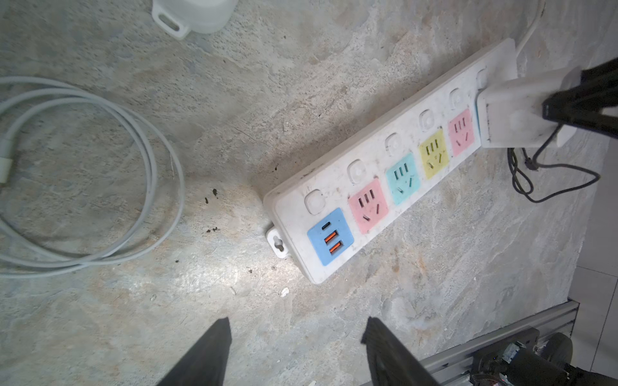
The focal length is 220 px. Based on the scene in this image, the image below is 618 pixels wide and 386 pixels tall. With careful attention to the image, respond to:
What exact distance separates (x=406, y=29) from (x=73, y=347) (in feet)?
1.138

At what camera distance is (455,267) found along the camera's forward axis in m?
0.291

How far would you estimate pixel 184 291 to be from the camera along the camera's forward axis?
160 millimetres

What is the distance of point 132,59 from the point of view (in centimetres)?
12.8

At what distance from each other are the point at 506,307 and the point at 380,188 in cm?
38.8

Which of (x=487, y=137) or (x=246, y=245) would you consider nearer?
(x=246, y=245)

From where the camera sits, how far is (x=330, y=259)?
0.561 ft

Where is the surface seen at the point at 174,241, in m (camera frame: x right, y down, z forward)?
(-0.088, 0.026, 0.152)

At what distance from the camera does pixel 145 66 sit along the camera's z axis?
131 mm

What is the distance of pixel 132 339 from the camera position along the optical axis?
15.1cm

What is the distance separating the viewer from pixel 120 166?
0.438 ft

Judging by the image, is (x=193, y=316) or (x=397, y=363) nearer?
(x=397, y=363)

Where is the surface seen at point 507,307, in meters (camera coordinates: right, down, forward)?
(0.354, 0.167, 0.368)

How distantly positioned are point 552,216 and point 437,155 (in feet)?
1.230

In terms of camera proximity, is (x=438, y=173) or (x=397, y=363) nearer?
(x=397, y=363)

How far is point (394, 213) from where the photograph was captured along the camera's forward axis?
7.48 inches

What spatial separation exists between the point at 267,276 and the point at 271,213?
0.204 feet
